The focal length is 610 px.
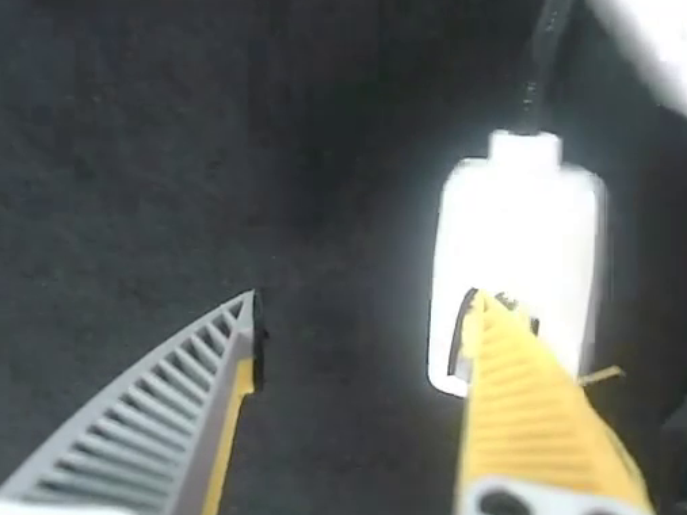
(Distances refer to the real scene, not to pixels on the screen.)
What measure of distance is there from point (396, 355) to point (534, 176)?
0.053 metres

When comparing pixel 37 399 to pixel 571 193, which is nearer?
pixel 571 193

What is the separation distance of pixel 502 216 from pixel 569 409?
0.037 m

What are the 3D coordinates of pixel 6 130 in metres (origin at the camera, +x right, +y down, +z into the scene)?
(-0.072, -0.027, 0.128)

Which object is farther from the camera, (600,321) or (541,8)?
(600,321)

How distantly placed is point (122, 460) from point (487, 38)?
0.095 metres

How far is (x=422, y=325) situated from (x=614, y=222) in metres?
0.046

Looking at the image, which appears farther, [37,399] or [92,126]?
[37,399]

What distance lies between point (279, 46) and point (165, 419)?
0.236 feet

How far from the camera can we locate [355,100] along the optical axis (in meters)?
0.122

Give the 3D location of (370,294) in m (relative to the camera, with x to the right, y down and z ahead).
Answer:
(0.006, 0.008, 0.138)

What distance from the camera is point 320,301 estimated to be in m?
0.140

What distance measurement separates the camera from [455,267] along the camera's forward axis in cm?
11.9

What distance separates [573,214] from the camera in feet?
0.376

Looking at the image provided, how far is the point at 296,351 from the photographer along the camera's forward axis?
145mm

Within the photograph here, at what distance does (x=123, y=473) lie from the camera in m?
0.083

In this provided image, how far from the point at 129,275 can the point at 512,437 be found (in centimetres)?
9.0

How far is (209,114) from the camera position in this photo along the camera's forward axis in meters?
0.125

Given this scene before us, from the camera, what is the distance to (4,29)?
12.0 centimetres

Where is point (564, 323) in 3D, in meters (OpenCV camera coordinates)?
(0.042, 0.013, 0.121)

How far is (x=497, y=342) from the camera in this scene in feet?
0.366
